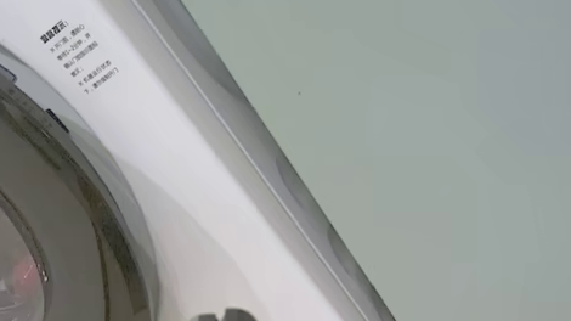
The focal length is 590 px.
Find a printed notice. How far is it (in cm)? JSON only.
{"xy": [68, 40], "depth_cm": 37.9}
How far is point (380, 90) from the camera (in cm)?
39.8
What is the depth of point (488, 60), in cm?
38.3
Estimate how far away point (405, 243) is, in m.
0.475
